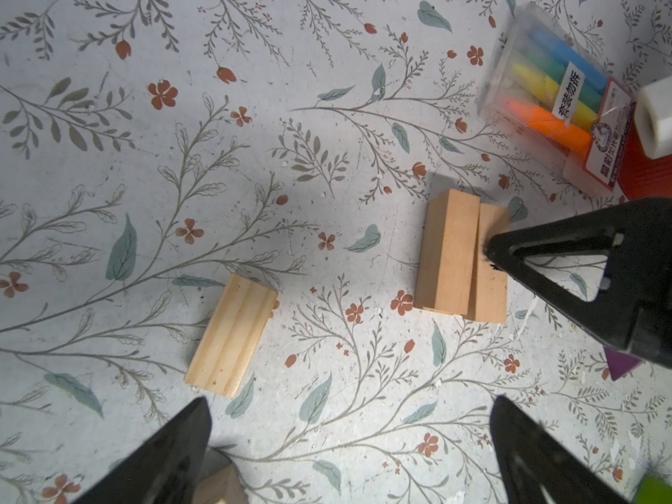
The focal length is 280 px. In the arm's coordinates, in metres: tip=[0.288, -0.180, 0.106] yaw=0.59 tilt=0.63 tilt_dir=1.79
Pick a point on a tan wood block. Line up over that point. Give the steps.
Tan wood block: at (236, 326)
Spot straight below the gripper: (309, 352)
Gap right in the picture ~ -0.044 m
Gap up in the picture ~ 0.019 m
Picture right, in the arm's axes = (cos(yaw), sin(yaw)) = (cos(0.59), sin(0.59)) = (0.831, 0.556)
Picture up, in the arm's axes = (-sin(yaw), cos(yaw)) = (-0.556, 0.831)
Move = gap right * picture right + gap up * picture up = -0.044 * (0.831, 0.556) + 0.019 * (-0.556, 0.831) = (-0.047, -0.009) m
Target = tip + move = (0.288, -0.180) + (-0.047, -0.009) = (0.241, -0.189) m
Length of the move = sqrt((-0.047)**2 + (-0.009)**2) = 0.048 m
Lined up before moving (within 0.02 m)? 0.048 >= 0.02, so no
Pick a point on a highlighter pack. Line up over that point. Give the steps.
Highlighter pack: at (555, 100)
Spot straight below the gripper: (309, 352)
Gap right in the picture ~ 0.194 m
Gap up in the picture ~ 0.180 m
Picture right, in the arm's axes = (cos(yaw), sin(yaw)) = (cos(0.59), sin(0.59)) = (0.831, 0.556)
Picture up, in the arm's axes = (-sin(yaw), cos(yaw)) = (-0.556, 0.831)
Move = gap right * picture right + gap up * picture up = 0.194 * (0.831, 0.556) + 0.180 * (-0.556, 0.831) = (0.061, 0.257) m
Target = tip + move = (0.288, -0.180) + (0.061, 0.257) = (0.349, 0.077) m
Length of the move = sqrt(0.061**2 + 0.257**2) = 0.264 m
Lined up before moving (within 0.02 m)? 0.264 >= 0.02, so no
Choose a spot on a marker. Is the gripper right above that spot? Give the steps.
Marker: at (535, 116)
Spot straight below the gripper: (309, 352)
Gap right in the picture ~ 0.175 m
Gap up in the picture ~ 0.166 m
Picture right, in the arm's axes = (cos(yaw), sin(yaw)) = (cos(0.59), sin(0.59)) = (0.831, 0.556)
Picture up, in the arm's axes = (-sin(yaw), cos(yaw)) = (-0.556, 0.831)
Move = gap right * picture right + gap up * picture up = 0.175 * (0.831, 0.556) + 0.166 * (-0.556, 0.831) = (0.053, 0.235) m
Target = tip + move = (0.288, -0.180) + (0.053, 0.235) = (0.341, 0.055) m
Length of the move = sqrt(0.053**2 + 0.235**2) = 0.241 m
Lined up (within 0.02 m)? 0.241 >= 0.02, so no
